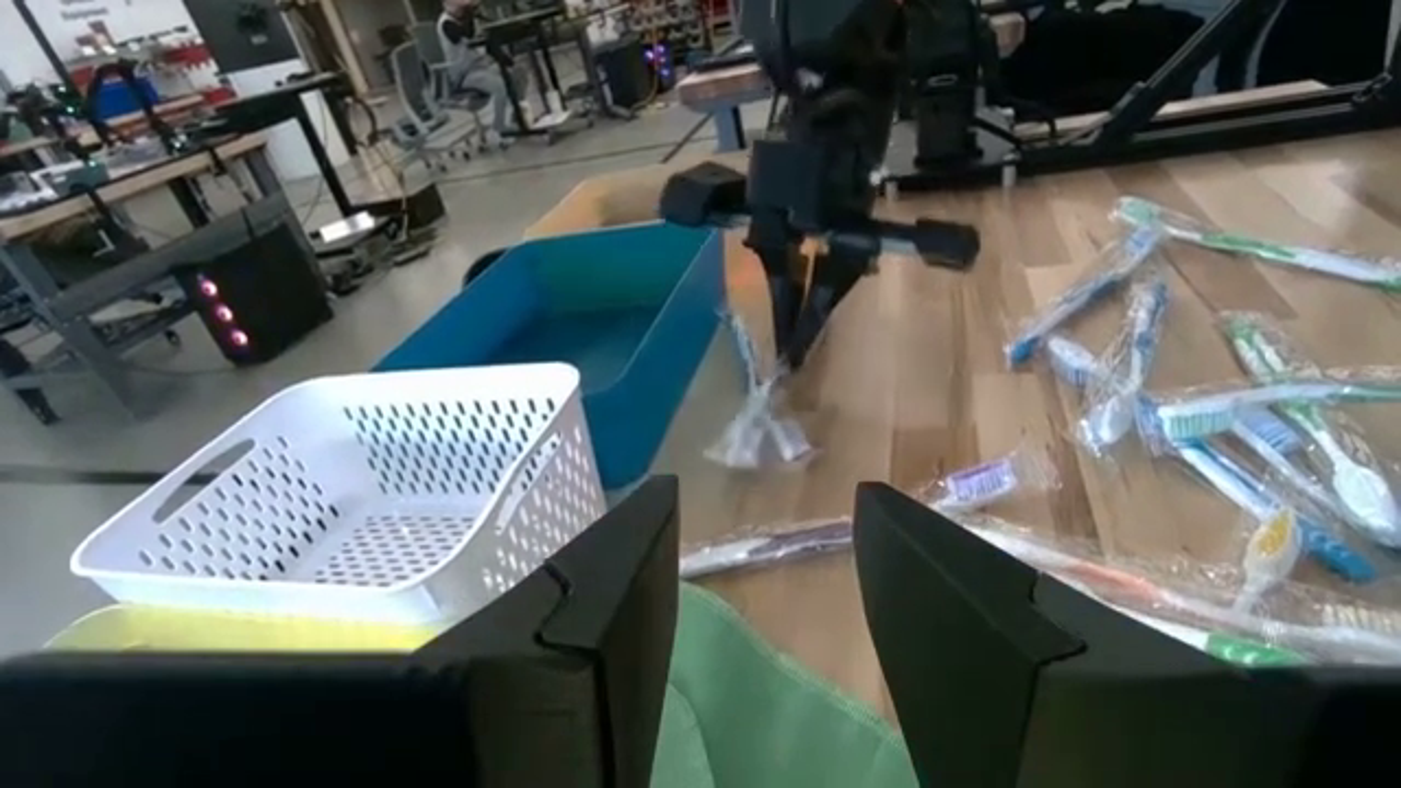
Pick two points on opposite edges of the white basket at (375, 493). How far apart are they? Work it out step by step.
True span ≈ 21.6 cm
Edges: (116, 513), (601, 487)
Apparent span = √((601 - 116)² + (513 - 487)²) = 486 px
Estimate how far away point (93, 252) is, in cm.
285.2
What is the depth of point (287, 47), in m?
3.619
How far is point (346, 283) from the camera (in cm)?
376.1
